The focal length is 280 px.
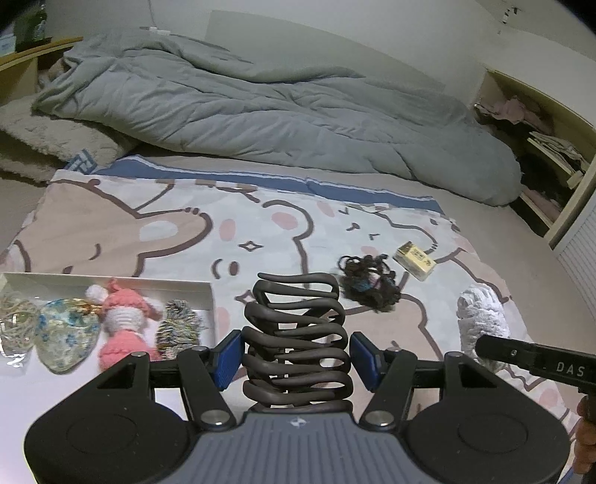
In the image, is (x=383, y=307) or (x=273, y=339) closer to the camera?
(x=273, y=339)

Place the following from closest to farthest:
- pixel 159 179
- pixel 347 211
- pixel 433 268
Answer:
pixel 159 179 < pixel 433 268 < pixel 347 211

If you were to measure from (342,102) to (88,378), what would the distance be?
0.975 metres

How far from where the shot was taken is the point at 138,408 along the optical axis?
5.7cm

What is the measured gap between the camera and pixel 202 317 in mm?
317

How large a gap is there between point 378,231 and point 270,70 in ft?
2.310

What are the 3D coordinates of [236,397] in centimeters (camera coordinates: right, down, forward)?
(-6.3, 12.8, 26.1)

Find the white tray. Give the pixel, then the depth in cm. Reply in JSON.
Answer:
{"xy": [208, 297], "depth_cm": 30.9}

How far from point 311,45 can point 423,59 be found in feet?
1.848

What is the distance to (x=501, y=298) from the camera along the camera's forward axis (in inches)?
19.23

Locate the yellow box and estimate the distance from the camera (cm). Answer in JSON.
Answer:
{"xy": [415, 260], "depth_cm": 47.7}

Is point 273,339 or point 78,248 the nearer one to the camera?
point 273,339

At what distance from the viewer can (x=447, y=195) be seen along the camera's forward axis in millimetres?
834

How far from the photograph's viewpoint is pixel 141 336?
0.820 ft

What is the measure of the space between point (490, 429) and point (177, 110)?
699mm

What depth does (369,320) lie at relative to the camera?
1.262ft

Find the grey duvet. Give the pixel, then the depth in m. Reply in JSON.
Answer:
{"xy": [283, 123], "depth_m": 0.645}

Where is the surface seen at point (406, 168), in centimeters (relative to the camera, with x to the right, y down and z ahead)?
(34.7, -32.8, 79.5)

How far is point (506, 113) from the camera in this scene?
3.029 feet

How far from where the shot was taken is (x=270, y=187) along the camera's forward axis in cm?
53.9
